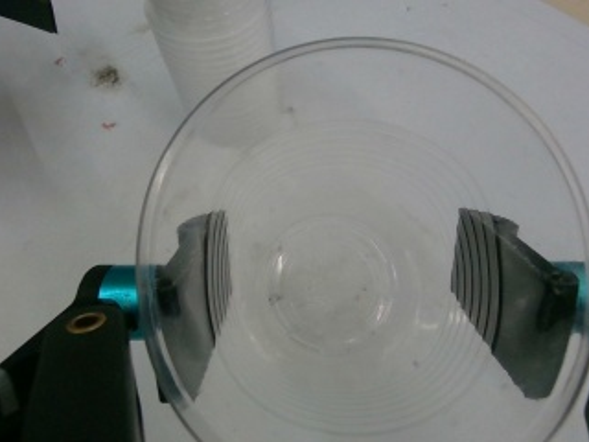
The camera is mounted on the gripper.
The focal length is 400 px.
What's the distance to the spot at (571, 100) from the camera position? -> The camera is 28.4 cm from the spot at (571, 100).
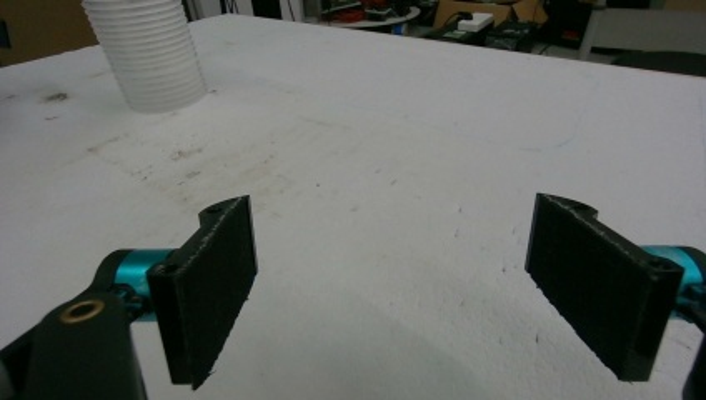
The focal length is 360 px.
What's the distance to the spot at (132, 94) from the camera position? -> The camera is 30.2 cm from the spot at (132, 94).
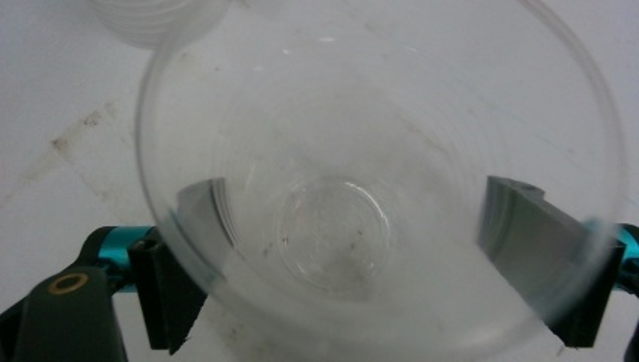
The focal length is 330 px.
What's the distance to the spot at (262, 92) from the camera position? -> The camera is 15.8 cm from the spot at (262, 92).
